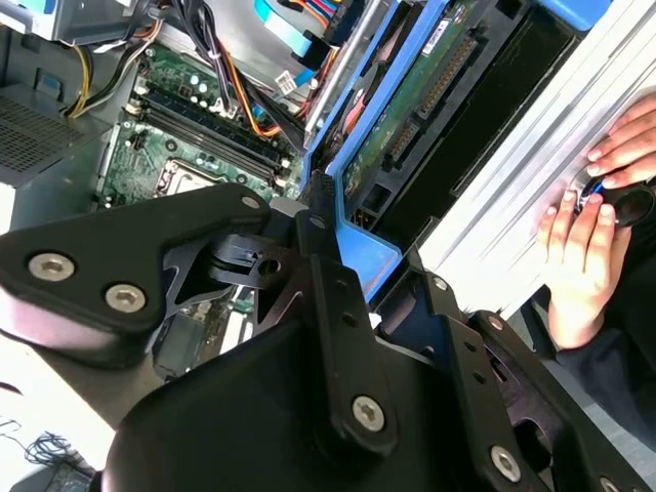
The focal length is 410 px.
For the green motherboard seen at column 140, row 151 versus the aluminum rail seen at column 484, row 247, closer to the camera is the green motherboard.
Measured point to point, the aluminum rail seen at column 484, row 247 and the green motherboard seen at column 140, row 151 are 396 millimetres apart.
